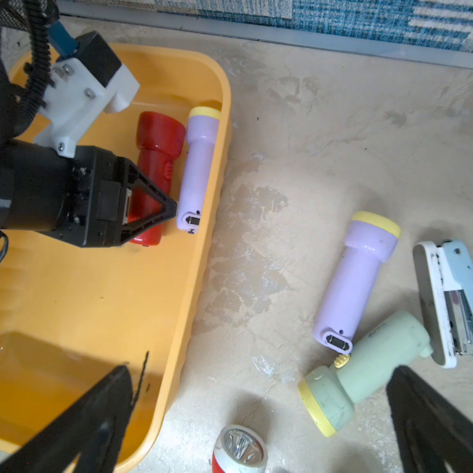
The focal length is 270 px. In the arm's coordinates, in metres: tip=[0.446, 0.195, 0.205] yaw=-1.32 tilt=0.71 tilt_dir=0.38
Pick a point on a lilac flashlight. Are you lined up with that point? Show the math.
Lilac flashlight: pixel (372, 235)
Where the gripper would land, going straight down: (283, 331)
Offset right in the picture ≈ 0.083 m
Offset up in the picture ≈ 0.082 m
Picture right, in the arm's axes = (cos(yaw), sin(yaw)) = (cos(-1.32), sin(-1.32)) = (0.248, -0.969)
Picture up, in the arm's axes = (-sin(yaw), cos(yaw)) = (0.969, 0.248)
Move = offset right * picture right + offset up * picture up = 0.083 * (0.248, -0.969) + 0.082 * (0.969, 0.248) = (0.100, -0.060) m
Target = tip + move = (0.446, 0.195) + (0.100, -0.060) = (0.546, 0.135) m
Length of the move = sqrt(0.100^2 + (-0.060)^2) = 0.117 m
Lined up (within 0.02 m)? 0.117 >= 0.02, so no
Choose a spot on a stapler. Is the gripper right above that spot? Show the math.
Stapler: pixel (459, 321)
Where the gripper would land, going straight down: (283, 331)
Offset right in the picture ≈ 0.158 m
Offset up in the picture ≈ 0.013 m
Picture right, in the arm's axes = (cos(yaw), sin(yaw)) = (cos(-1.32), sin(-1.32)) = (0.248, -0.969)
Picture up, in the arm's axes = (-sin(yaw), cos(yaw)) = (0.969, 0.248)
Move = offset right * picture right + offset up * picture up = 0.158 * (0.248, -0.969) + 0.013 * (0.969, 0.248) = (0.052, -0.150) m
Target = tip + move = (0.446, 0.195) + (0.052, -0.150) = (0.498, 0.045) m
Length of the move = sqrt(0.052^2 + (-0.150)^2) = 0.159 m
Lined up (within 0.02 m)? 0.159 >= 0.02, so no
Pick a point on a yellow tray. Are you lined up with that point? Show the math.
Yellow tray: pixel (20, 337)
Where the gripper would land, going straight down: (283, 331)
Offset right in the picture ≈ -0.305 m
Offset up in the picture ≈ -0.012 m
Picture right, in the arm's axes = (cos(yaw), sin(yaw)) = (cos(-1.32), sin(-1.32)) = (0.248, -0.969)
Picture up, in the arm's axes = (-sin(yaw), cos(yaw)) = (0.969, 0.248)
Move = offset right * picture right + offset up * picture up = -0.305 * (0.248, -0.969) + (-0.012) * (0.969, 0.248) = (-0.087, 0.293) m
Target = tip + move = (0.446, 0.195) + (-0.087, 0.293) = (0.359, 0.488) m
Length of the move = sqrt((-0.087)^2 + 0.293^2) = 0.306 m
Lined up (within 0.02 m)? 0.306 >= 0.02, so no
